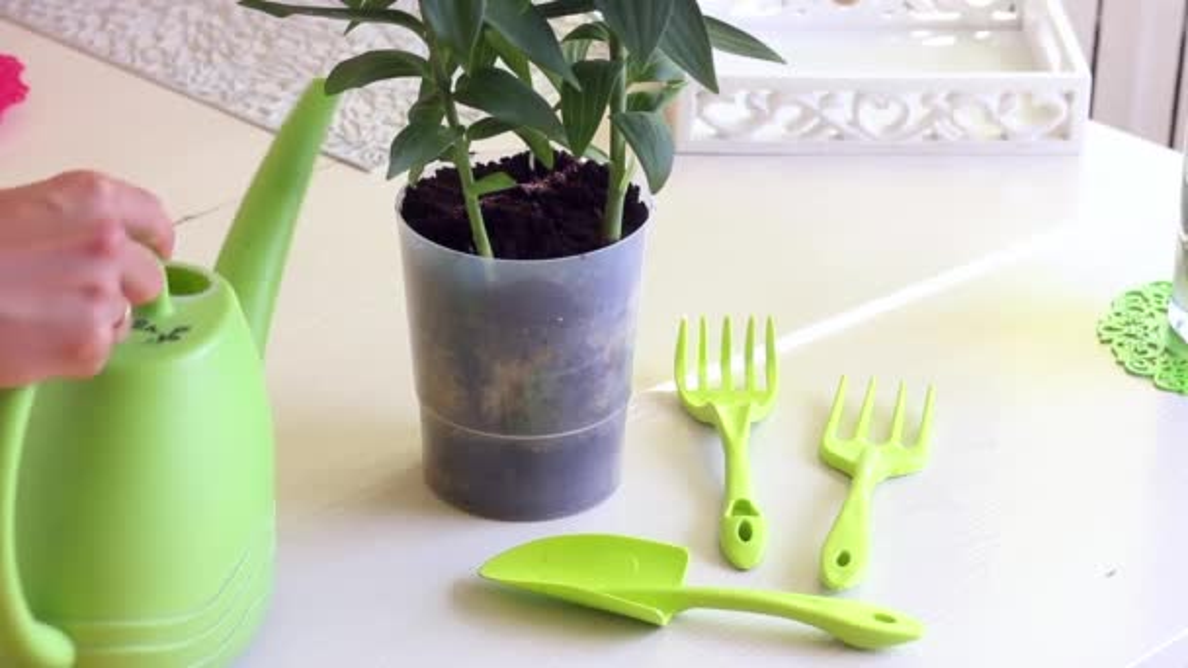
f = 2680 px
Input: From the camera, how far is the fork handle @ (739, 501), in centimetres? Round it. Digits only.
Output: 143
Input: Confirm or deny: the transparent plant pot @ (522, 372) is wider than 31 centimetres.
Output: no
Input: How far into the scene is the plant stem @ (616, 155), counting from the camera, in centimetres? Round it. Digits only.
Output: 137
